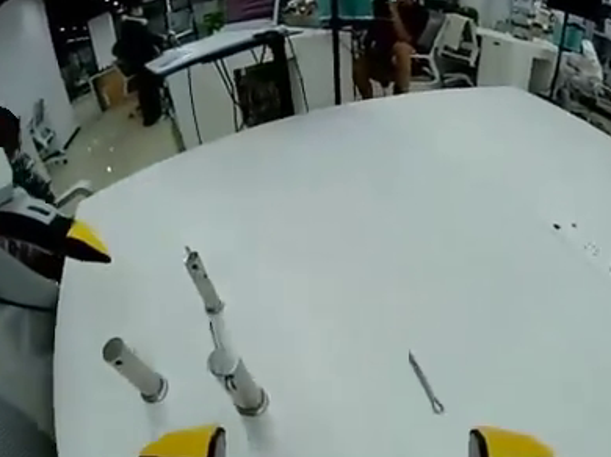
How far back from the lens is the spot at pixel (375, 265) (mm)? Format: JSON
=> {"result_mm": 304}
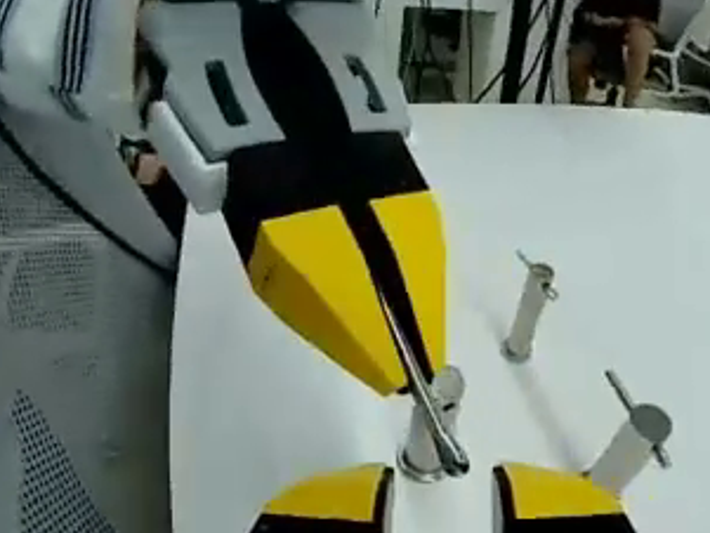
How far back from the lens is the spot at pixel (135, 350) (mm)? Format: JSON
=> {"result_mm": 281}
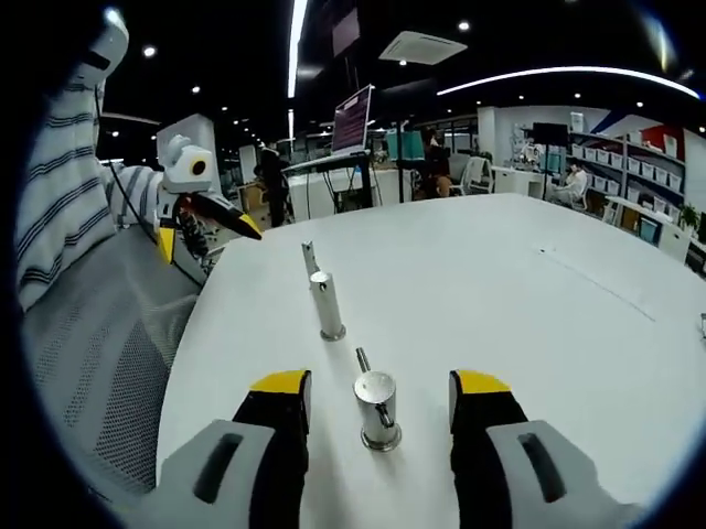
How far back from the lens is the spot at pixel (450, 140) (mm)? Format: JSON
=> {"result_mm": 5252}
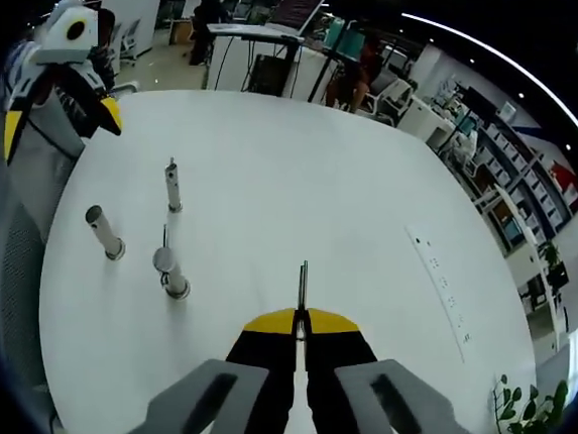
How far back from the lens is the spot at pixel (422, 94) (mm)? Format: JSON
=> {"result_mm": 3945}
